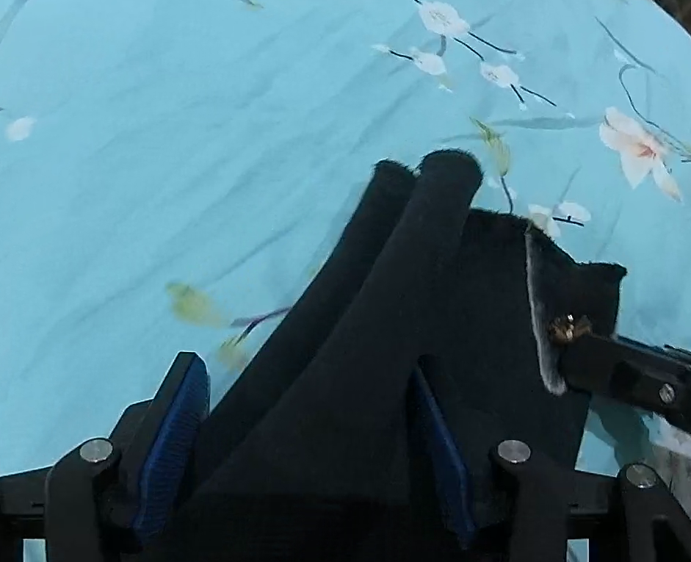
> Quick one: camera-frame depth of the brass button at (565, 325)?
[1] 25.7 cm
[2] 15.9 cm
2
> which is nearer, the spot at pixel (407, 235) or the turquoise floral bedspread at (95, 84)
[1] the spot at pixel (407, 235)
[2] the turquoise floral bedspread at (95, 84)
1
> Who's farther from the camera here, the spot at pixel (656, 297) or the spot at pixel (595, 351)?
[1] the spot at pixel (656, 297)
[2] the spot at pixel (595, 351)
1
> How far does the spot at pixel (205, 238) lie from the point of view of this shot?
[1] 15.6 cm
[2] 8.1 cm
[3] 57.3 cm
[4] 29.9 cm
1
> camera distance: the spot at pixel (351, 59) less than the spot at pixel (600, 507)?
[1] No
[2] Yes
1
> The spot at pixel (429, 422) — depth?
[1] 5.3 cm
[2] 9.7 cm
2
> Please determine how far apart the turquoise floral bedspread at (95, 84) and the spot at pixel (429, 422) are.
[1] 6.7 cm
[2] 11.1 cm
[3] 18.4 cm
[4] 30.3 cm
3
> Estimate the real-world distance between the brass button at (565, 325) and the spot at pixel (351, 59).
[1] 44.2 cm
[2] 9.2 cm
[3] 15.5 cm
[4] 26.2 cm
3
